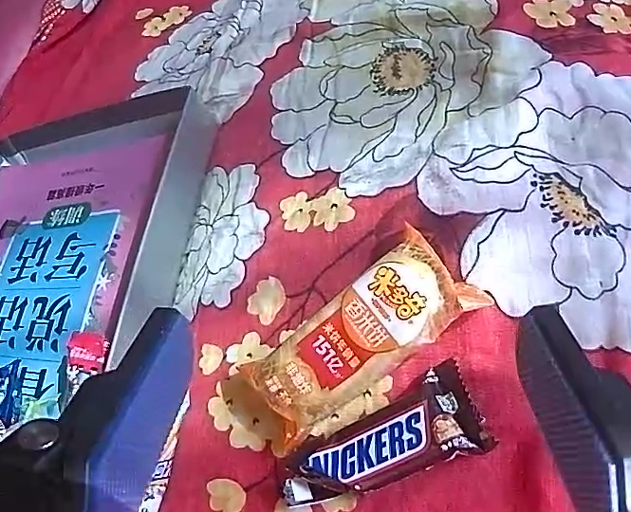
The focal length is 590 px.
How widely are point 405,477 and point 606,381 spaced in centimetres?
13.9

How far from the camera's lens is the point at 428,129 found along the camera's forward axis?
288 millimetres

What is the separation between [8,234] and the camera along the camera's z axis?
1.350 ft

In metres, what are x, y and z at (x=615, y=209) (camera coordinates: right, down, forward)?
(0.125, -0.016, 0.221)

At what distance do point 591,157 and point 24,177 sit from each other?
41.4 centimetres

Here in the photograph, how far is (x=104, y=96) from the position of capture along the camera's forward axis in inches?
18.00

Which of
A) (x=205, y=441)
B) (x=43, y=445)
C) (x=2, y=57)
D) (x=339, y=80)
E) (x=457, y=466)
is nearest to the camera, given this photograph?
(x=43, y=445)

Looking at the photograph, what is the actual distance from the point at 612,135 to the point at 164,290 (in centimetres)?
23.9

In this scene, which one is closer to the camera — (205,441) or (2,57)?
(205,441)

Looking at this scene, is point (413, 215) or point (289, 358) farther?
point (413, 215)

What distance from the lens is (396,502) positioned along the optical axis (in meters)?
0.212

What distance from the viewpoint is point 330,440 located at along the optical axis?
0.724ft

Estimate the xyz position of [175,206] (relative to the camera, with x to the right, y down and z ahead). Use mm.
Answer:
(-81, -27, 328)

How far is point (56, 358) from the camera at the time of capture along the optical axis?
0.323 m

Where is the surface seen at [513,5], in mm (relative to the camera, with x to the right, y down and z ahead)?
(116, -145, 303)

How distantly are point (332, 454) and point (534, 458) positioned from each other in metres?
0.076

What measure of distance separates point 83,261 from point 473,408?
0.853 ft

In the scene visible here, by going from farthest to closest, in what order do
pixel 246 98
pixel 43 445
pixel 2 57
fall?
pixel 2 57 → pixel 246 98 → pixel 43 445

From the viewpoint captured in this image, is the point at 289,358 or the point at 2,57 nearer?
the point at 289,358

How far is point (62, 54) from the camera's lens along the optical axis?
0.541m

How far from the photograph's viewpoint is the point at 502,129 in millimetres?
254

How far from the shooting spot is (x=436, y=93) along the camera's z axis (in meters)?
0.302

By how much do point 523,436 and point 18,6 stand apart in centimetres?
68.3
